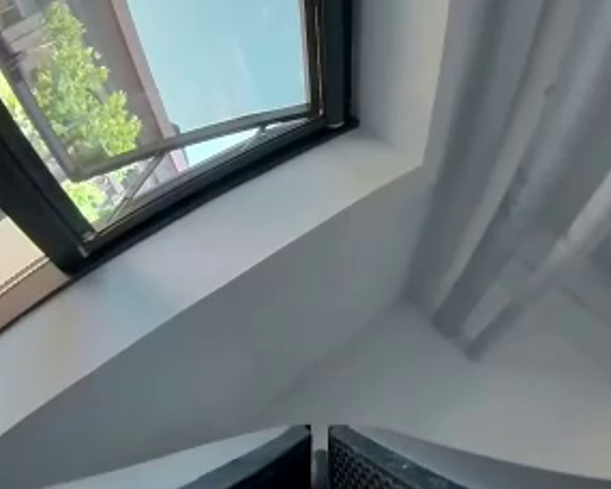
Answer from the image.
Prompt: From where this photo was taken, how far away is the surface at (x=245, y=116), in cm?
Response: 90.4 cm

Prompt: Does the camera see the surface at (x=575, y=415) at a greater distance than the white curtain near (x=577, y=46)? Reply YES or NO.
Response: YES

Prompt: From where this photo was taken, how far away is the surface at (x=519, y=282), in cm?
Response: 100.6 cm

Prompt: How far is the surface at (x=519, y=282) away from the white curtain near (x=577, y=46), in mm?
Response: 776 mm

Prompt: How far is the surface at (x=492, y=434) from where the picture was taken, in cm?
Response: 116.0 cm

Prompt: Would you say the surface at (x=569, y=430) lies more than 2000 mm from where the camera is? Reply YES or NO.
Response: NO

